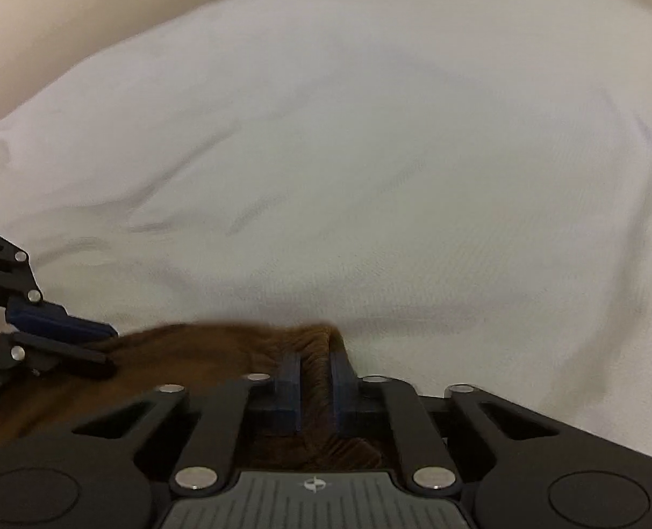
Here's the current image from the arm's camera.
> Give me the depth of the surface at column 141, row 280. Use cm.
20.7 centimetres.
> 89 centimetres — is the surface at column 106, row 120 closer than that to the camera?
Yes.
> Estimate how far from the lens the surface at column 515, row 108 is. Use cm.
26.3 centimetres.
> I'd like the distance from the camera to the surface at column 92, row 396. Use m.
0.146 metres.
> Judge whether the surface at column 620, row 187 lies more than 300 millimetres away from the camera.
No.
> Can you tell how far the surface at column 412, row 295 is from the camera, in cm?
17.9 centimetres.
